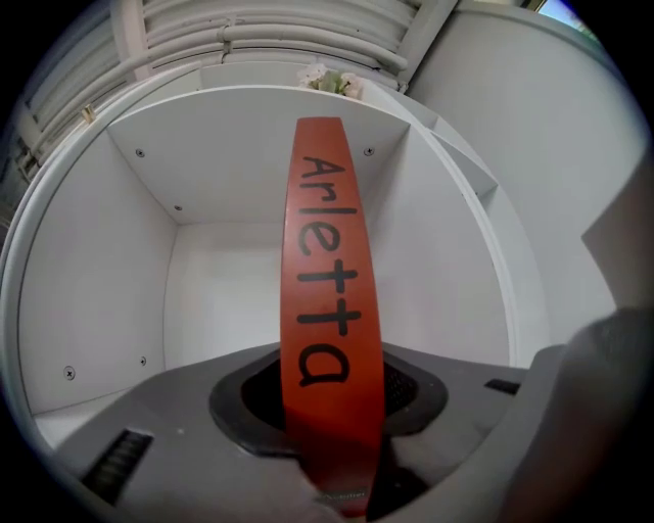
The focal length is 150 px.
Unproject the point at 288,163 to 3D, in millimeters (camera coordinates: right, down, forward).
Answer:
(-52, -129, 182)

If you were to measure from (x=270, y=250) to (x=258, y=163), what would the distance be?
14.8 centimetres

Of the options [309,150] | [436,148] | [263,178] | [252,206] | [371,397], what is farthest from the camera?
[252,206]

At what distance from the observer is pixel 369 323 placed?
63 mm

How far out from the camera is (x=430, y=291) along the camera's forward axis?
5.43 inches

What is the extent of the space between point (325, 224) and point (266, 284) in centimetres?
21.6

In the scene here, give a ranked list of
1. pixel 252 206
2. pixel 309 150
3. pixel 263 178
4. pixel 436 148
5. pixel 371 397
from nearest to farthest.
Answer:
pixel 371 397
pixel 309 150
pixel 436 148
pixel 263 178
pixel 252 206

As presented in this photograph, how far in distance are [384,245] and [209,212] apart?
0.307 meters

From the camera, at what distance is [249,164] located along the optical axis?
0.173 m

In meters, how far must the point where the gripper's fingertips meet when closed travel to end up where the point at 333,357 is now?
0.054

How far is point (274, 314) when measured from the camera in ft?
0.791

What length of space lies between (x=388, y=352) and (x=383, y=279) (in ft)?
0.491

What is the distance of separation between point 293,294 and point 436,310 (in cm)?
14.2

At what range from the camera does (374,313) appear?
64 millimetres

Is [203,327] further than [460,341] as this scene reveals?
Yes

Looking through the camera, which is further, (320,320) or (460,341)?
(460,341)

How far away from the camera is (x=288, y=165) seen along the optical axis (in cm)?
18.4

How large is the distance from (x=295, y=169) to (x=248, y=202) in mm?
191

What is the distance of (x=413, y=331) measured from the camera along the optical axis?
0.509ft

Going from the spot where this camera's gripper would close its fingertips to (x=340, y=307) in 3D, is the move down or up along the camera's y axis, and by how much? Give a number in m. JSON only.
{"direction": "up", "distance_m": 0.033}

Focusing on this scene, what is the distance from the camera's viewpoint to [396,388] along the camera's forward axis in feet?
0.179

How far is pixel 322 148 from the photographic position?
0.094 m

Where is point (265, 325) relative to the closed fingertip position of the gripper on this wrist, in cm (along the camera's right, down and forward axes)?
(-11.1, 5.3, 12.2)

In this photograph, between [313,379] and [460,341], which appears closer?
[313,379]

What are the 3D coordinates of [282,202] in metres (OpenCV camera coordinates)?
(-0.077, -0.098, 0.246)

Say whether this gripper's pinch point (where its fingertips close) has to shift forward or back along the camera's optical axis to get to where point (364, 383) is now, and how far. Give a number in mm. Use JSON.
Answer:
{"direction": "back", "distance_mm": 55}

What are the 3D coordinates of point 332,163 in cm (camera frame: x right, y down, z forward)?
(0.3, -6.2, 8.9)
